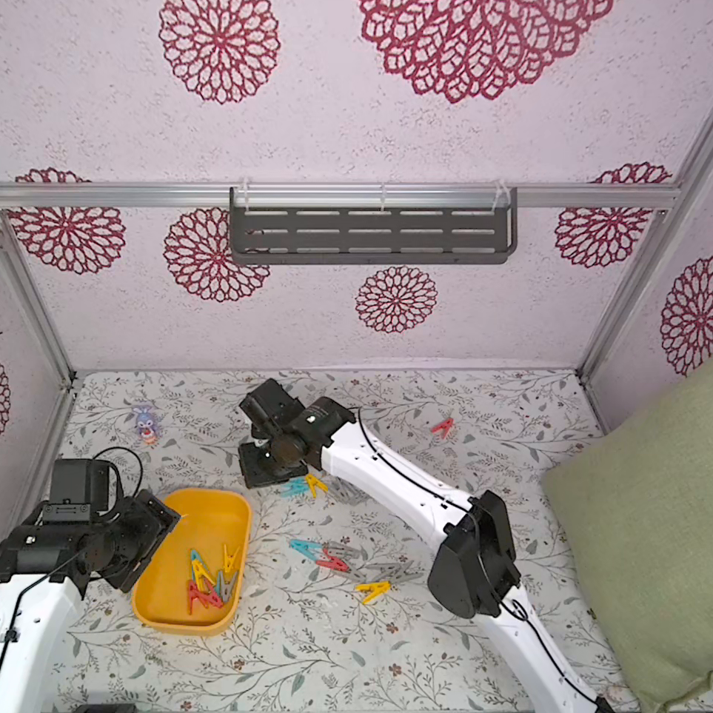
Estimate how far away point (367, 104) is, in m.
0.86
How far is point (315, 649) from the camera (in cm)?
86.0
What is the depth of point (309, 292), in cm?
113.4
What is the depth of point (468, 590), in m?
0.58
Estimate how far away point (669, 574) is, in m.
0.75
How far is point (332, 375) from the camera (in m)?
1.24
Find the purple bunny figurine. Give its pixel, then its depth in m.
(145, 426), 1.099 m
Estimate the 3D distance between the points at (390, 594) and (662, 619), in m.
0.38
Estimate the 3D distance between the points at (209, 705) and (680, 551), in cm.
69.2
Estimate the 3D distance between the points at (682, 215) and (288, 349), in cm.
77.8
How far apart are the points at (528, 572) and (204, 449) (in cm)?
63.8
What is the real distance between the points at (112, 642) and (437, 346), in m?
0.88
